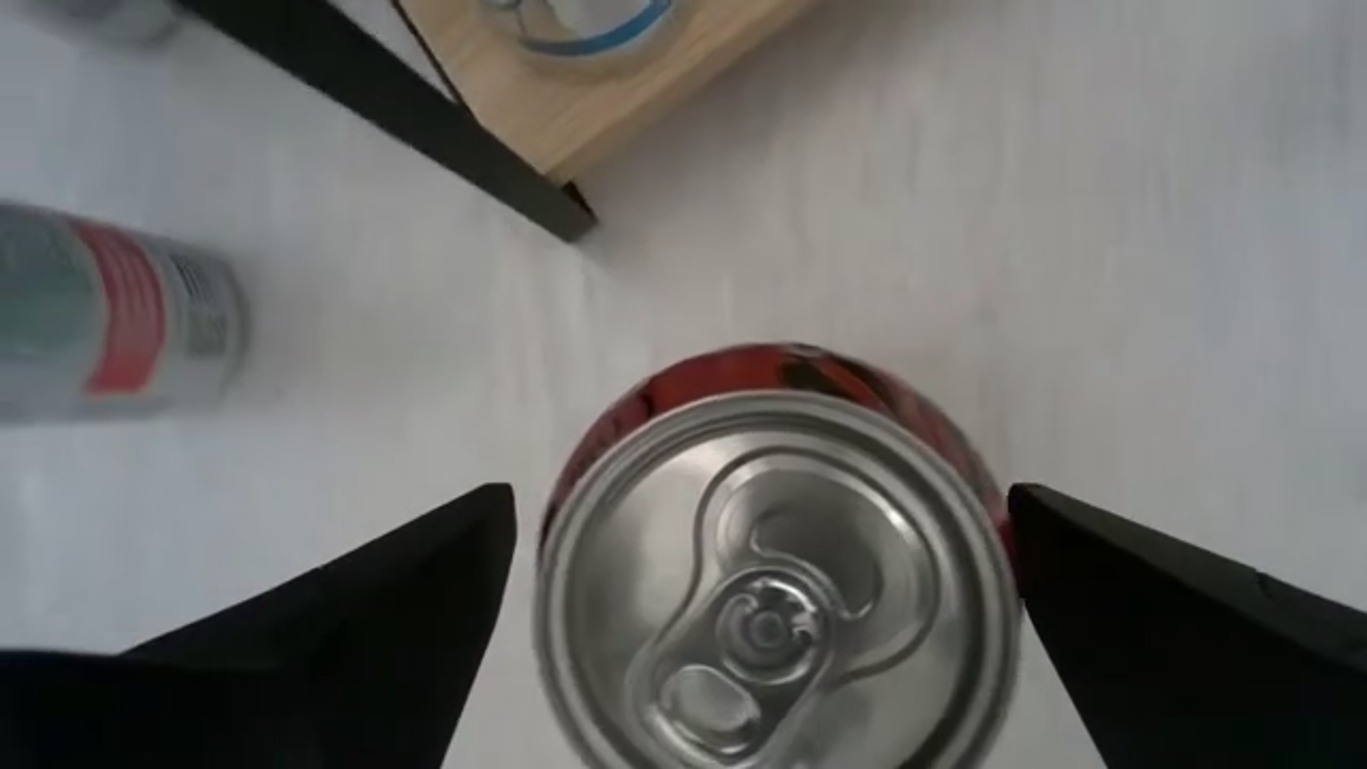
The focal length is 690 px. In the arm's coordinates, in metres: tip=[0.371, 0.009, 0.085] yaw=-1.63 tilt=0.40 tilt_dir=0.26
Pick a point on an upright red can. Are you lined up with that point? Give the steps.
Upright red can: pixel (780, 575)
Where the gripper would land: (753, 511)
Gap right in the image ≈ 0.004 m
Gap up in the image ≈ -0.004 m
Image right, in the arm's axes = (cos(yaw), sin(yaw)) = (cos(-1.63), sin(-1.63)) = (-0.059, -0.998)
Image up, in the arm's axes = (-sin(yaw), cos(yaw)) = (0.998, -0.059)
Move = gap right × image right + gap up × image up = 0.004 × (-0.059, -0.998) + (-0.004) × (0.998, -0.059) = (-0.004, -0.004) m
Goal = tip + move = (0.371, 0.009) + (-0.004, -0.004) = (0.367, 0.005) m
Distance to move = √((-0.004)² + (-0.004)²) = 0.006 m
Lined up (within 0.02 m)? 0.006 < 0.02, so yes
